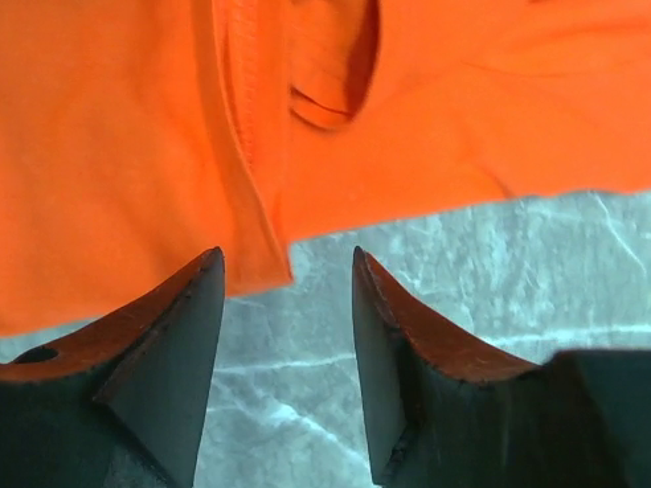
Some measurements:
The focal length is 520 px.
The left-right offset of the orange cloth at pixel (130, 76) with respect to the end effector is 0.050 m left.
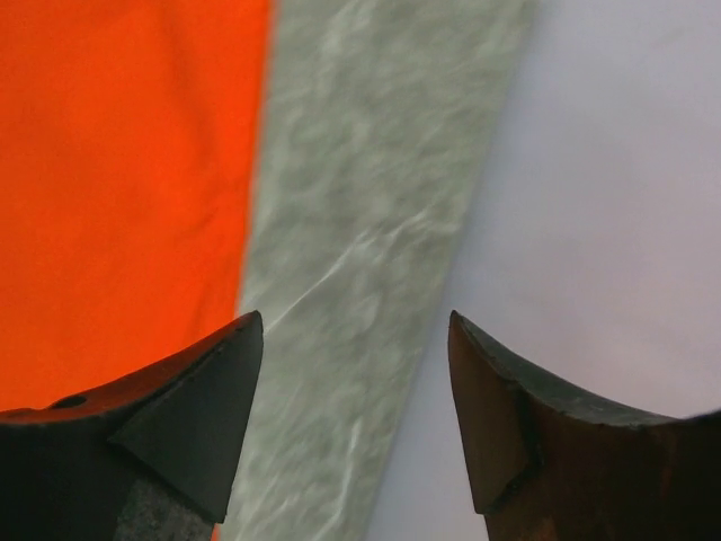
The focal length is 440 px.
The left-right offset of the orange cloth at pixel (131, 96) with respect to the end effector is 0.122 m left.
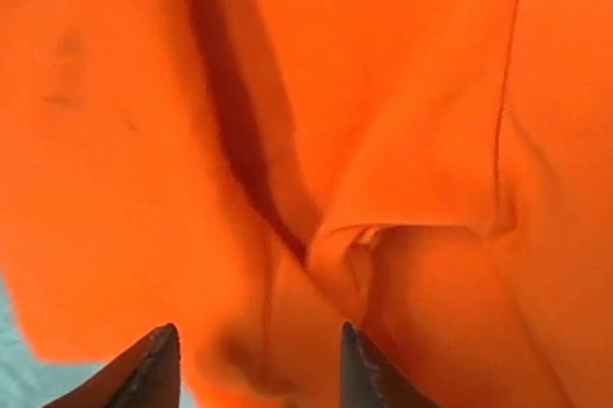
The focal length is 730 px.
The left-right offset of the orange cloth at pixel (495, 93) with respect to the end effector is 0.048 m right.
